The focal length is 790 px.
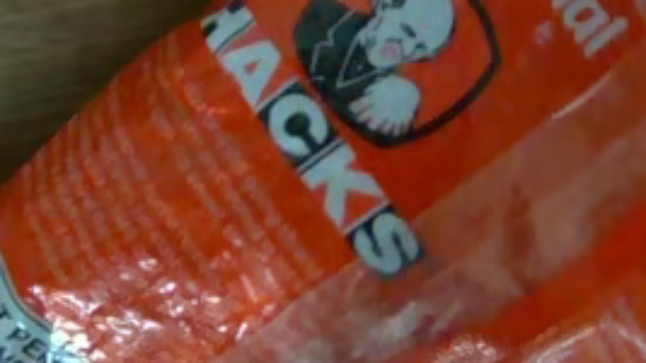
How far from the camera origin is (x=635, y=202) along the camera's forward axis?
9.4cm

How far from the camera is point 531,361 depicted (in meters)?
0.095

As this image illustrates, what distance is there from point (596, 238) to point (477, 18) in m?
0.029

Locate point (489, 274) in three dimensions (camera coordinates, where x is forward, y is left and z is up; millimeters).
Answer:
(93, -19, -11)

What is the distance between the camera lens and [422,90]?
89mm

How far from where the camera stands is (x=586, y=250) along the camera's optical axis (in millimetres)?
94

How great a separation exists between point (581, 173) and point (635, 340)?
21mm

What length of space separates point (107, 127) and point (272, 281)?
0.027 m

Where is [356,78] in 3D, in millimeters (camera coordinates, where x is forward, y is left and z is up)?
(89, -4, 11)

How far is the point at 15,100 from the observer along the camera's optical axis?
11.3 centimetres

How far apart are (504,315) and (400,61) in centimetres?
3.2

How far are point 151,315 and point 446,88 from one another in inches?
1.69

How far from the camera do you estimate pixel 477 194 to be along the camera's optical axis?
9.2cm

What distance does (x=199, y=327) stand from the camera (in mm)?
91

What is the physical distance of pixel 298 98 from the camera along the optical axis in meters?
0.089

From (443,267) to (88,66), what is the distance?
58mm

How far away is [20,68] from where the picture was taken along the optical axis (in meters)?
0.111

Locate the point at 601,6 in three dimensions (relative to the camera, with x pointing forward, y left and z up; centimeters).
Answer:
(9.0, -3.1, 1.9)
